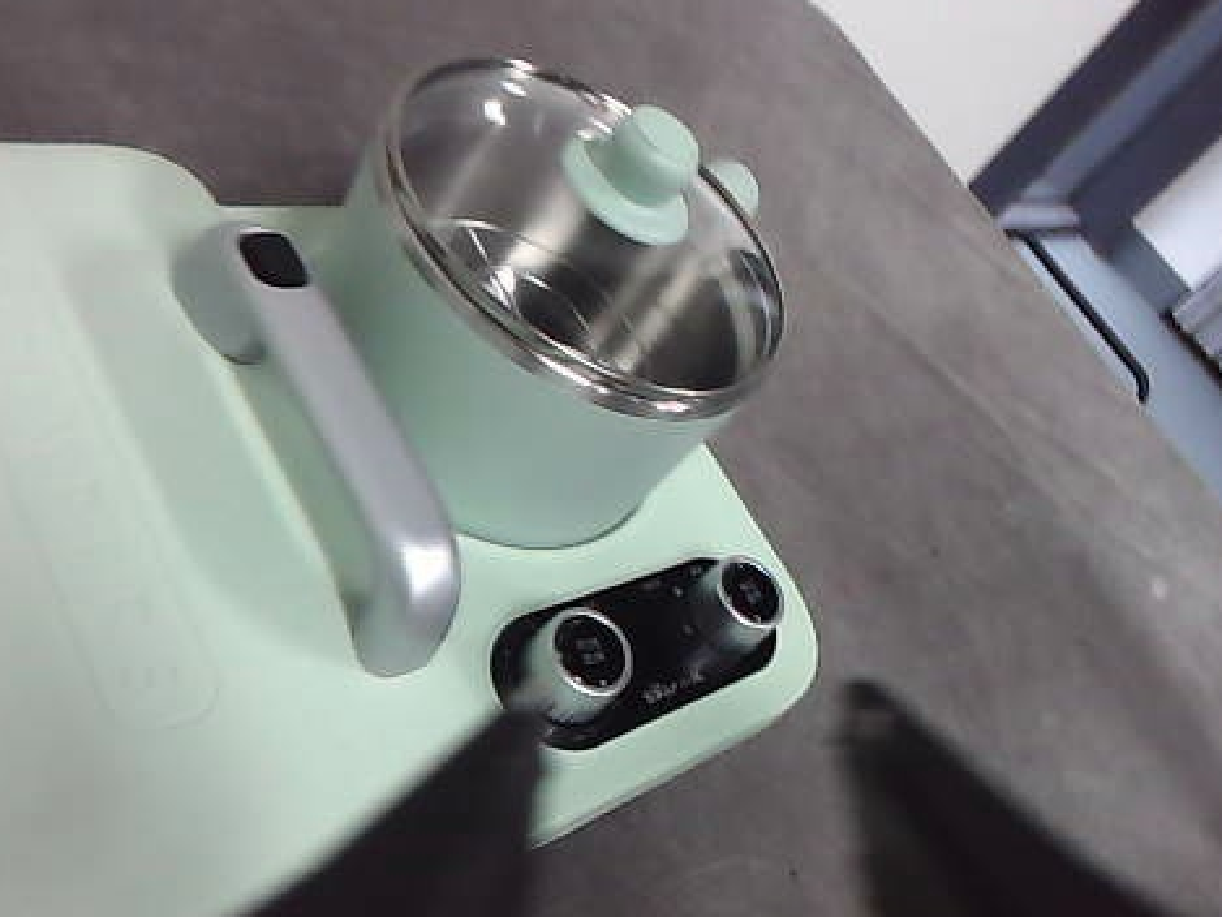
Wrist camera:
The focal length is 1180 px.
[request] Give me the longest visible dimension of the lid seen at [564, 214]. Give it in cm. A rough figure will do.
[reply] 15 cm
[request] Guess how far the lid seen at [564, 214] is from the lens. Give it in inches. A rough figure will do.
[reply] 16 in
